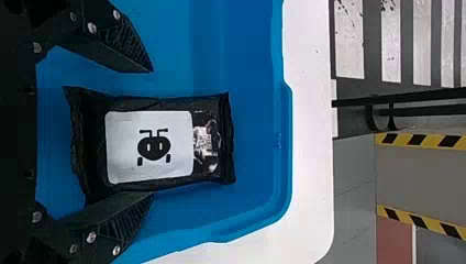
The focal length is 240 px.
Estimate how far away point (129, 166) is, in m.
0.174
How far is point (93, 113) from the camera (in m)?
0.166
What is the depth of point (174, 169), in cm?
19.3
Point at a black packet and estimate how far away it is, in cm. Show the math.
Location: (151, 150)
Edge pixels: (72, 146), (232, 129)
Size in the image = √((232 − 72)² + (146 − 129)²) = 161 px
Real size ≈ 12.9 cm
Depth = focal length × real size ÷ size in the image = 240 × 12.9 ÷ 161 = 19.2 cm
